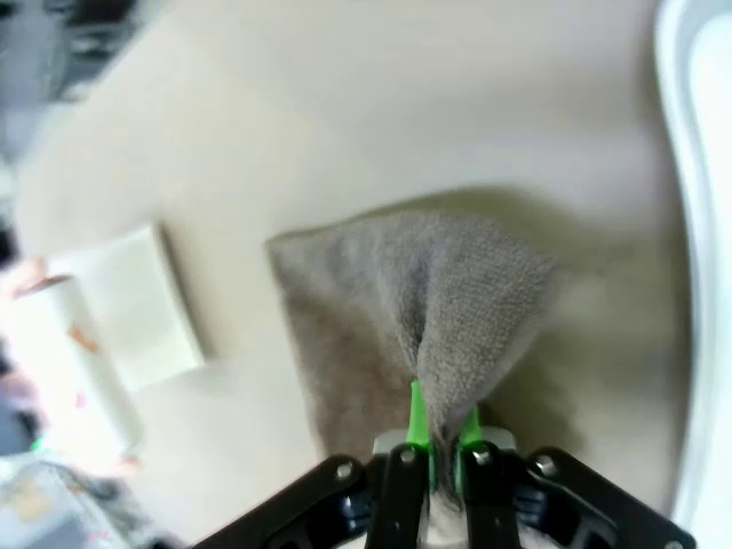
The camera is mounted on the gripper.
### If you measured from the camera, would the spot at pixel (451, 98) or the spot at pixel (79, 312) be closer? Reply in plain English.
the spot at pixel (451, 98)

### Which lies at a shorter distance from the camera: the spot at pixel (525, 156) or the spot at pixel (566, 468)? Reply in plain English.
It looks like the spot at pixel (566, 468) is nearer.

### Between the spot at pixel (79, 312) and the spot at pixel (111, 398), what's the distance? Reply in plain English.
I get 2.0 inches.

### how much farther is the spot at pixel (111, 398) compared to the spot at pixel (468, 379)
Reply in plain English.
Just about 3.1 inches.

